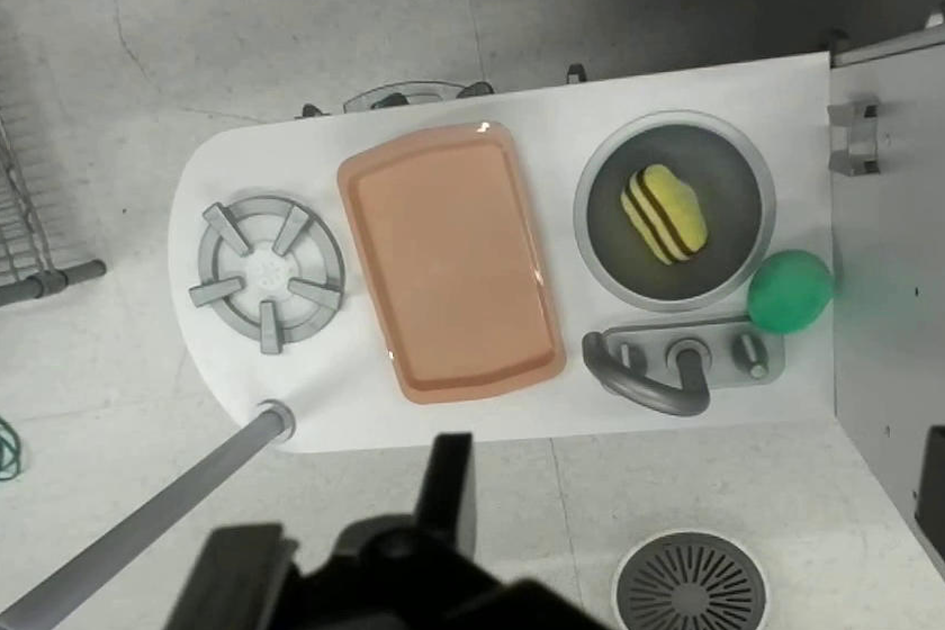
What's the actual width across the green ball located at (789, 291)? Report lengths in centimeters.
6.1 centimeters
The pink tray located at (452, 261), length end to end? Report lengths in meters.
0.231 meters
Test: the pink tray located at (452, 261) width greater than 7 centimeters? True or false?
true
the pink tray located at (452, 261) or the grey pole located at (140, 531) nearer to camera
the grey pole
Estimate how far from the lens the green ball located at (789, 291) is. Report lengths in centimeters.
64.6 centimeters
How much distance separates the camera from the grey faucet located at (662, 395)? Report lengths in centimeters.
56.8 centimeters
